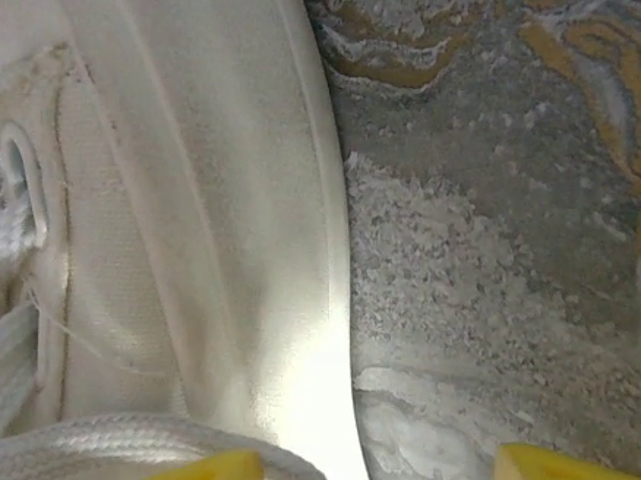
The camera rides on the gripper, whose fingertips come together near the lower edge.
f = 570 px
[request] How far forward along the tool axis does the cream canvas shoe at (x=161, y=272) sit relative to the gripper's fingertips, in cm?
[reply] 1.9
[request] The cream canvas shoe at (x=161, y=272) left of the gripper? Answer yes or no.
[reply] Yes.
